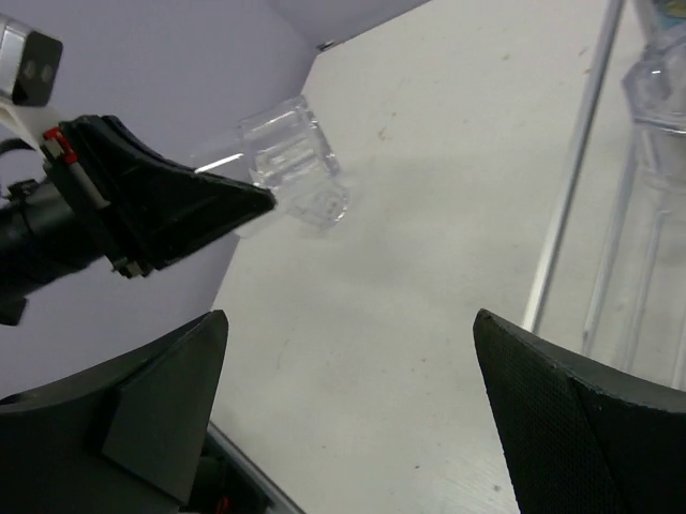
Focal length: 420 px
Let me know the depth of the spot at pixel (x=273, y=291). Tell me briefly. About 0.636 m from the camera.
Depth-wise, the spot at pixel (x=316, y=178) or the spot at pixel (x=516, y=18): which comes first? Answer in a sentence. It looks like the spot at pixel (x=316, y=178) is nearer.
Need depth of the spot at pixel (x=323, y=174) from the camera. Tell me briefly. Roughly 0.298 m from the viewpoint.
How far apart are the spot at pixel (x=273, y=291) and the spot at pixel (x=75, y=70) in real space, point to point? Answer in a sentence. It's about 0.454 m.
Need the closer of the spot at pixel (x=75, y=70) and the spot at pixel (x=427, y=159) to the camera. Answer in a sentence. The spot at pixel (x=427, y=159) is closest.
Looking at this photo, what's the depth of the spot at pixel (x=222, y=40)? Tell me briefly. Approximately 0.772 m.
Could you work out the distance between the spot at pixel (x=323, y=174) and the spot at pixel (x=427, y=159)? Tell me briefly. About 0.242 m.
